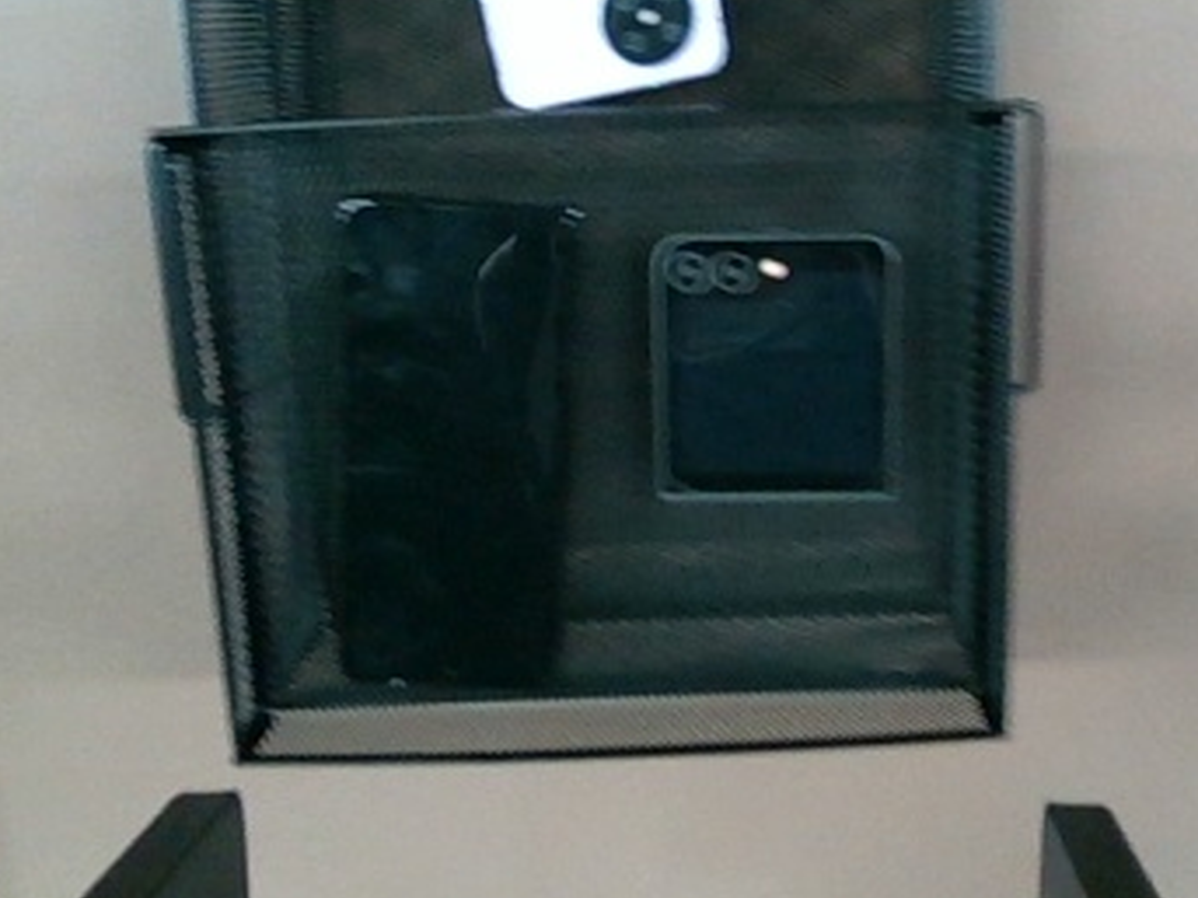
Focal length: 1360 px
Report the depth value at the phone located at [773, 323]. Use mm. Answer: 404 mm
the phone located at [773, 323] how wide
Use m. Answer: 0.072 m
